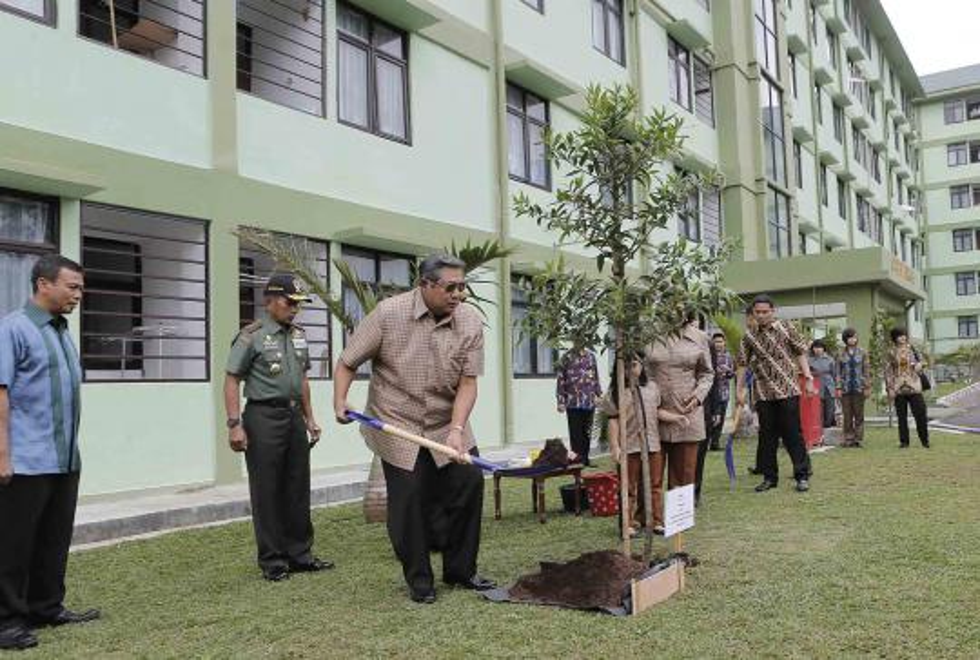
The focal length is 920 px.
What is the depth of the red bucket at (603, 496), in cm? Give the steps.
Edges: (601, 471), (601, 516)
Actual span: about 36.4 cm
Span in pixels = 516 - 471 = 45 px
Depth = focal length * actual span / span in pixels = 920 * 36.4 / 45 = 744.2 cm
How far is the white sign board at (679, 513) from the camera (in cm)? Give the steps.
Edges: (678, 486), (679, 533)
Actual span: about 25.9 cm
Span in pixels = sqrt((679 - 678)^2 + (533 - 486)^2) = 47 px
Depth = focal length * actual span / span in pixels = 920 * 25.9 / 47 = 507.0 cm
